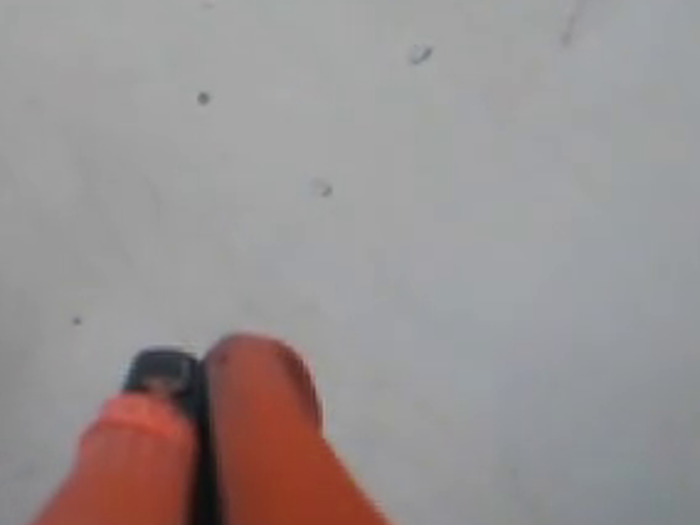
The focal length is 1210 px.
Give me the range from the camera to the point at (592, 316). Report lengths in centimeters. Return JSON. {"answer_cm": 25.3}
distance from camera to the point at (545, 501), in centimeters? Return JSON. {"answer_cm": 25.8}
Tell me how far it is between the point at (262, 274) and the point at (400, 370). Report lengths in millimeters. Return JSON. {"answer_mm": 34}
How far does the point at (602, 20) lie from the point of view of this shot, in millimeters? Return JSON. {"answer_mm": 241}
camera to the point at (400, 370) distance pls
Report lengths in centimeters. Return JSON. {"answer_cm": 24.5}
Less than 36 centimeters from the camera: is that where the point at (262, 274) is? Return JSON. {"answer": true}
